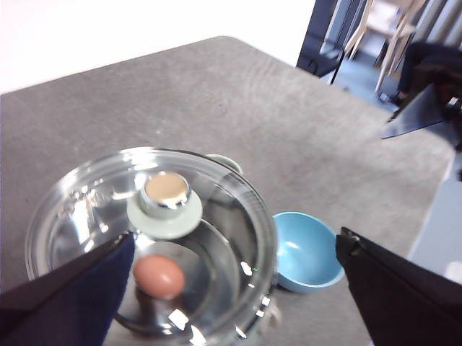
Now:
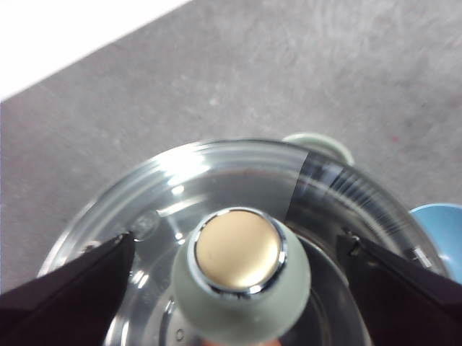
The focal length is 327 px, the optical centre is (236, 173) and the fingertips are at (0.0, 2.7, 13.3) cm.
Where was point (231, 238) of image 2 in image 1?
[164, 186]
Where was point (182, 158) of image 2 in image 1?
[138, 156]
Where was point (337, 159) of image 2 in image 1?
[231, 168]
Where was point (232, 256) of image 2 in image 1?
[164, 192]
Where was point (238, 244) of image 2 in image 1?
[168, 188]
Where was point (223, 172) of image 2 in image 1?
[164, 169]
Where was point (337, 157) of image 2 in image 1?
[232, 168]
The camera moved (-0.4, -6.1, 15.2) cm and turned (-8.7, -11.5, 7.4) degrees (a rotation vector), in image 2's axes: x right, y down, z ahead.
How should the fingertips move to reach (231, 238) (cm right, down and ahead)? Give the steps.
Same point in image 1: (164, 186)
Lens distortion: small
Corrected for the turn = (164, 186) rotated by (8.7, 11.5, -7.4) degrees = (230, 141)
Disparity in y = 141 − 238 = -97 px
Pixels from centre = 141 − 173 = -32 px
Depth = (focal length × move down − pixels from centre × move ahead) / disparity = (327 × (-6.1) − (-32) × 15.2) / (-97) = (-1994.7 − (-486.4)) / (-97) = -1508.3 / (-97) = 15.5 cm
Right of the camera = (x − centre x) × depth / focal length = (231 − 236) × 15.5 / 327 = -0.2 cm
Down from the camera = (y − centre y) × depth / focal length = (238 − 173) × 15.5 / 327 = 3.1 cm
From the fingertips = (right, down, depth) − fingertips = (-0.2, 3.1, 15.5) − (0.0, 2.7, 13.3) = (-0.2, 0.4, 2.2) cm
Would closing now pinch that exact spot? no
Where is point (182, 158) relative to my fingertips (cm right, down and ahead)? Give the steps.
Same point in image 1: (138, 156)
Lens distortion: small
Corrected for the turn = (138, 156) rotated by (8.7, 11.5, -7.4) degrees = (201, 115)
Disparity in y = 115 − 158 = -43 px
Pixels from centre = 115 − 173 = -58 px
Depth = (focal length × move down − pixels from centre × move ahead) / disparity = (327 × (-6.1) − (-58) × 15.2) / (-43) = (-1994.7 − (-881.6)) / (-43) = -1113.1 / (-43) = 25.9 cm
Right of the camera = (x − centre x) × depth / focal length = (182 − 236) × 25.9 / 327 = -4.3 cm
Down from the camera = (y − centre y) × depth / focal length = (158 − 173) × 25.9 / 327 = -1.2 cm
From the fingertips = (right, down, depth) − fingertips = (-4.3, -1.2, 25.9) − (0.0, 2.7, 13.3) = (-4.3, -3.9, 12.6) cm
Would closing now pinch that exact spot? no
